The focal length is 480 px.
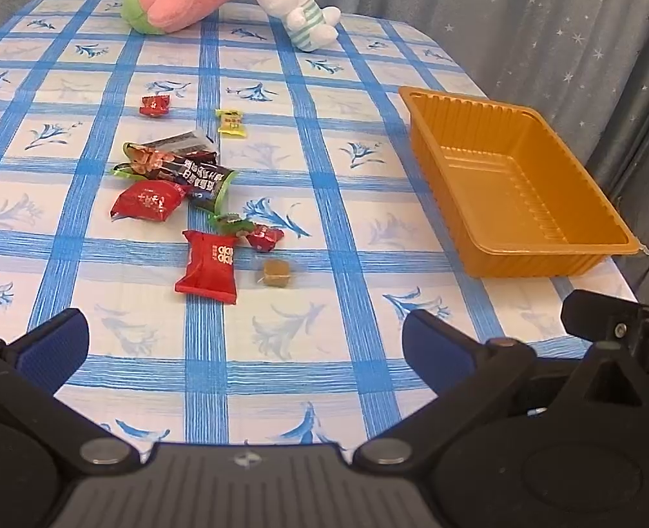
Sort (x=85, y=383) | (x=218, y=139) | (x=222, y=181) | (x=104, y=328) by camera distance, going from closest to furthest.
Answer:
(x=85, y=383)
(x=104, y=328)
(x=222, y=181)
(x=218, y=139)

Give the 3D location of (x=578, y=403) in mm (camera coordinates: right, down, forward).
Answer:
(45, 25, 73)

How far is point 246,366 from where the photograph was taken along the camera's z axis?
0.328 metres

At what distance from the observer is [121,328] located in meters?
0.321

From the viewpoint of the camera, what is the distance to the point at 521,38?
3.625 ft

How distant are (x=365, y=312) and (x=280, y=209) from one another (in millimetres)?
131

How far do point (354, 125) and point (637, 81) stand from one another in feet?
3.841

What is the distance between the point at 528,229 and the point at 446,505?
20.01 inches

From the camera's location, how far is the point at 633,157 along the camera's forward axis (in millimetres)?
1366

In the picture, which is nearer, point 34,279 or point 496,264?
point 34,279

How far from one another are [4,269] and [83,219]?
0.085 meters

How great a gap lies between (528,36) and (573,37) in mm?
135

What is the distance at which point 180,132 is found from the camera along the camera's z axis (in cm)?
49.3

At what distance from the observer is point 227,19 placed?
74.8 centimetres

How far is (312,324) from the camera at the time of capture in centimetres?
36.6

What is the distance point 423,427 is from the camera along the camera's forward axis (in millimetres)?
73

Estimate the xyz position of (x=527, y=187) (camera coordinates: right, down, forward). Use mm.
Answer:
(261, -88, 571)

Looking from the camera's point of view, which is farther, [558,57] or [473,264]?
[558,57]

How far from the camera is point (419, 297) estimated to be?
1.340 ft

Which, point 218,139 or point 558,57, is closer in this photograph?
point 218,139

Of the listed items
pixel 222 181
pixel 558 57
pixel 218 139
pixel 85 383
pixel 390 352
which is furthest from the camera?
pixel 558 57

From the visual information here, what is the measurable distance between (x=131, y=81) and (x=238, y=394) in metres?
0.430

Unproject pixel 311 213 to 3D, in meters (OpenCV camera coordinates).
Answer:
(-0.012, -0.047, 0.451)
